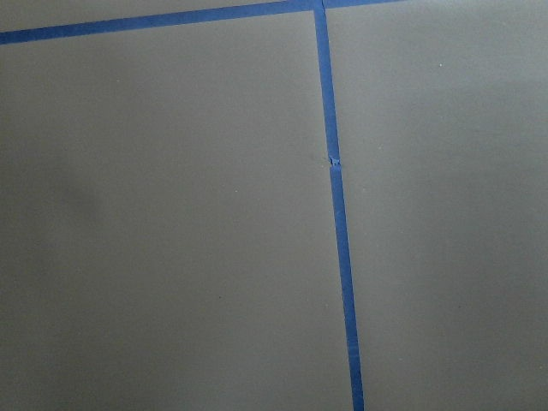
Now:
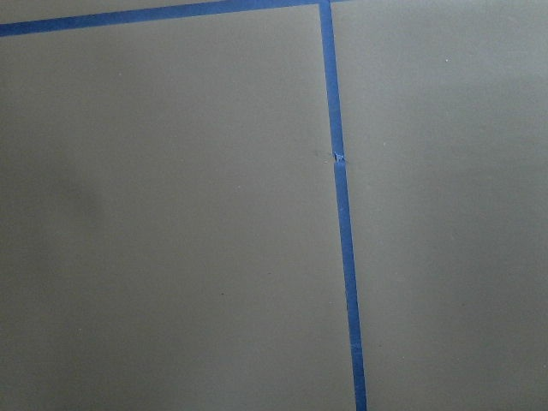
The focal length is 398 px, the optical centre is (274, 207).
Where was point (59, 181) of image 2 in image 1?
[58, 186]
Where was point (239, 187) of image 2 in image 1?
[236, 192]
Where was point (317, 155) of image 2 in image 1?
[313, 159]
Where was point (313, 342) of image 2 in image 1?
[310, 344]
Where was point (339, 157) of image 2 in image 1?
[335, 161]
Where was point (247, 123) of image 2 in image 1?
[244, 128]
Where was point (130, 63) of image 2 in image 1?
[128, 70]
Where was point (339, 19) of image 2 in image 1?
[334, 25]
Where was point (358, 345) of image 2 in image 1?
[355, 347]
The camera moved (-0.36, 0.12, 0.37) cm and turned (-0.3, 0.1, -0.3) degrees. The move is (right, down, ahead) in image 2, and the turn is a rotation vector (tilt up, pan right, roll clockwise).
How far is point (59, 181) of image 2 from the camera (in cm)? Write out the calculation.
In image 1: (58, 186)
Lens distortion: small
With the camera's turn undone = (58, 186) rotated by (0.3, -0.1, 0.3) degrees = (57, 183)
Disparity in x = 57 - 59 = -2 px, too small to triangulate
Estimated depth ≈ 33.1 cm
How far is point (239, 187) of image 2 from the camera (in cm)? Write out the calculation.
In image 1: (236, 192)
Lens distortion: small
With the camera's turn undone = (236, 192) rotated by (0.3, -0.1, 0.3) degrees = (235, 190)
Disparity in x = 235 - 239 = -4 px, too small to triangulate
Estimated depth ≈ 33.5 cm
